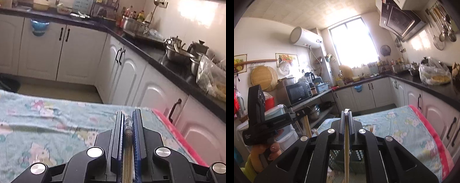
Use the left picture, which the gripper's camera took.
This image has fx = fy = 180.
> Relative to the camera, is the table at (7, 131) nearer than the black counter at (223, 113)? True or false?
true
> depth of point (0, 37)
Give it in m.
1.396 m or so.
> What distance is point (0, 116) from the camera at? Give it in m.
Depth: 0.468 m.
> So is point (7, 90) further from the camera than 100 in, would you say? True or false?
false
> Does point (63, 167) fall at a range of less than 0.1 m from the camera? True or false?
true
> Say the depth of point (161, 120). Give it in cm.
I'd estimate 71.5 cm.
